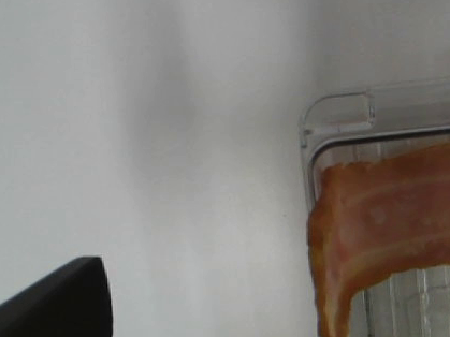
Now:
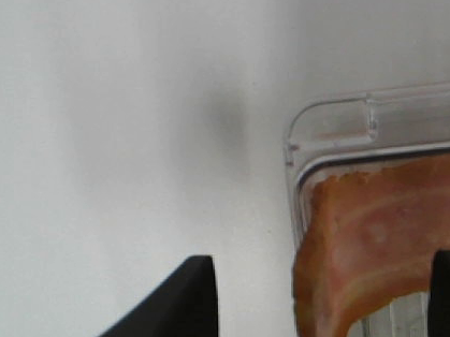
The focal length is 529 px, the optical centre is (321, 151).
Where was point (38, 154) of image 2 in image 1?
[87, 146]
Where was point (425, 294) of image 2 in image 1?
[421, 271]
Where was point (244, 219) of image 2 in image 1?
[262, 204]
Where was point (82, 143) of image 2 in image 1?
[125, 137]
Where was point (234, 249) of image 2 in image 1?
[253, 231]
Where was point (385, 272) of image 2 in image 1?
[385, 249]
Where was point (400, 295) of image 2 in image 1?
[398, 271]
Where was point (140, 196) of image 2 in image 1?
[173, 184]
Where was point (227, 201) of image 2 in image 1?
[248, 188]
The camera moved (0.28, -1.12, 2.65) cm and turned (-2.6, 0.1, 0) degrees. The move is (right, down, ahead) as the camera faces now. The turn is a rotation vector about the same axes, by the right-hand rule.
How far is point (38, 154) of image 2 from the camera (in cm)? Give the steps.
Same point in image 1: (87, 146)
Lens distortion: small
Without the rotation = (87, 146) rotated by (2.6, -0.1, 0) degrees = (86, 122)
Parallax in x = 86 - 38 = 48 px
Pixels from centre = 86 - 321 = -235 px
Depth = (focal length * move right - pixels from centre * move ahead) / parallax = (529 * 0.28 - (-235) * 2.65) / 48 = (148.12 - (-622.75)) / 48 = 770.87 / 48 = 16.1 cm
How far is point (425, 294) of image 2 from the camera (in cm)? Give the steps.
Same point in image 1: (421, 271)
Lens distortion: small
Without the rotation = (421, 271) rotated by (2.6, -0.1, 0) degrees = (419, 246)
Parallax in y = 246 - 294 = -48 px
Pixels from centre = 246 - 151 = 95 px
Depth = (focal length * move down - pixels from centre * move ahead) / parallax = (529 * (-1.12) - 95 * 2.65) / (-48) = (-592.48 - 251.75) / (-48) = -844.23 / (-48) = 17.6 cm
